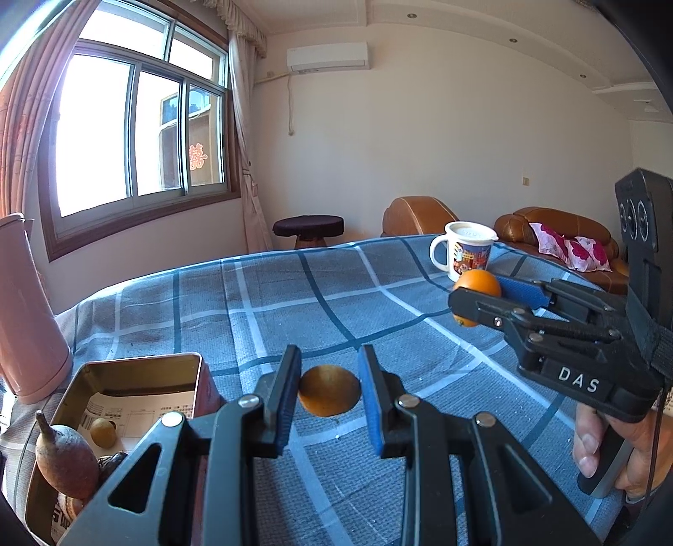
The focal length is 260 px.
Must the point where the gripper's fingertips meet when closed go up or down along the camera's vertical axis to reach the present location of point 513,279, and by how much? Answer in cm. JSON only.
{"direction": "up", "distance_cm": 4.0}

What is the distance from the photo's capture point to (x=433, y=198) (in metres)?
1.431

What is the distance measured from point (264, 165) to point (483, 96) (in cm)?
239.8

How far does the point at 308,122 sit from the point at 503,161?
2.013m

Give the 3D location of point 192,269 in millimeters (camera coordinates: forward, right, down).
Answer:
(363, -213, -28)

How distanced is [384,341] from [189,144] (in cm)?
202.5

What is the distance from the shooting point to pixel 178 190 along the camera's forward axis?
144.3 centimetres

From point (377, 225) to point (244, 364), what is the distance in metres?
2.368

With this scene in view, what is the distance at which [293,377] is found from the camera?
97mm

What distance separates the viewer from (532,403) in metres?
0.164

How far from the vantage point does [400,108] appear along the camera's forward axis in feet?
6.354

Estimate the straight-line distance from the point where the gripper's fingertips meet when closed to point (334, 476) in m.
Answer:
0.093

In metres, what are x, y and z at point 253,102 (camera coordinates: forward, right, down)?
(2.039, -0.766, -1.881)

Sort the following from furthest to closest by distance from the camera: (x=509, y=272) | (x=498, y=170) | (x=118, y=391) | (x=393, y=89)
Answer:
(x=498, y=170), (x=393, y=89), (x=509, y=272), (x=118, y=391)

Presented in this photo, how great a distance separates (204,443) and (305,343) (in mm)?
224

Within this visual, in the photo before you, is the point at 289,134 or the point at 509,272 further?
the point at 289,134

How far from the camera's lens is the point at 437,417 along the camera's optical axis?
6.8cm

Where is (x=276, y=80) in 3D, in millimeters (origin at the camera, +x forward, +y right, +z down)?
(1923, -526, -2088)

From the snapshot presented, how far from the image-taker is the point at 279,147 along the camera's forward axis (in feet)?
7.310

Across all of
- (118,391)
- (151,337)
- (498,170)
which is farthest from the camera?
(498,170)

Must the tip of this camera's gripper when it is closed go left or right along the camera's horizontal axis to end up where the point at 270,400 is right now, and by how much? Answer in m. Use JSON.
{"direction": "left", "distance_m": 0.020}

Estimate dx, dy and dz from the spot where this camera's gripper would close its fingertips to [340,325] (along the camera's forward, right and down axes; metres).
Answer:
(0.189, 0.014, 0.013)

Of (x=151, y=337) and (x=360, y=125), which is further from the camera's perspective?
(x=360, y=125)

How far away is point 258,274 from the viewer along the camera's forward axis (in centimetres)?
38.0

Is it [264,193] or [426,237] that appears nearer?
[426,237]

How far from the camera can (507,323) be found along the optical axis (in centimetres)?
10.9

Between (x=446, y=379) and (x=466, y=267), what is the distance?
0.839 feet
